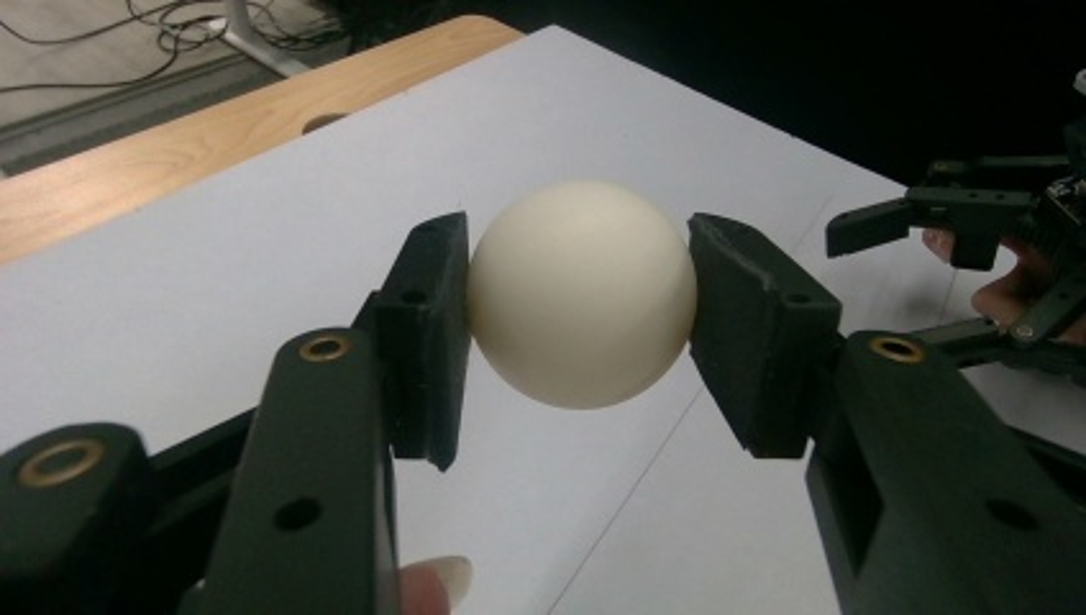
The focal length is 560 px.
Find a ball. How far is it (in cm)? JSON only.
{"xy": [582, 285], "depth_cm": 9.9}
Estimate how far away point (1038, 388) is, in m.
0.313
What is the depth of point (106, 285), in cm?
26.8
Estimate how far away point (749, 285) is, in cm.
8.9
